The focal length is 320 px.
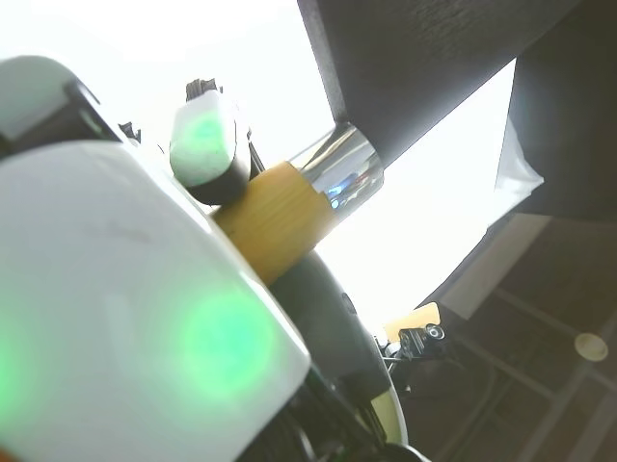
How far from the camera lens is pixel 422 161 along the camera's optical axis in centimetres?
46.0

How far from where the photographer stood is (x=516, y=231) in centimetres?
217.1

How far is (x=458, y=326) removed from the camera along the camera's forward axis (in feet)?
7.079

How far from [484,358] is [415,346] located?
2125 millimetres

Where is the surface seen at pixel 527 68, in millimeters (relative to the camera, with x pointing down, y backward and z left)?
(-303, -492, -329)

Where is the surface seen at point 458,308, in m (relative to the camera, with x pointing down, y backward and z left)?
(0.337, -2.158, -0.932)

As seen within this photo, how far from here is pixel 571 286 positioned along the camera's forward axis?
2.085m

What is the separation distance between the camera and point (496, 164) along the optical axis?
1.940ft

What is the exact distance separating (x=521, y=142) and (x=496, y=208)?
0.472ft

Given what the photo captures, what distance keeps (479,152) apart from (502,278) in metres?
1.905

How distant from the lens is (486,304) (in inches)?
84.49

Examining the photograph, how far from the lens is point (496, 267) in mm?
2152

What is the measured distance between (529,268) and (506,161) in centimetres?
188.7

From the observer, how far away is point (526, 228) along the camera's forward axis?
2.173 meters

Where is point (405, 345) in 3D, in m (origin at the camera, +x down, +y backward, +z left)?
(0.093, -0.344, -0.091)

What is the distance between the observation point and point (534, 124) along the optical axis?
0.577 m
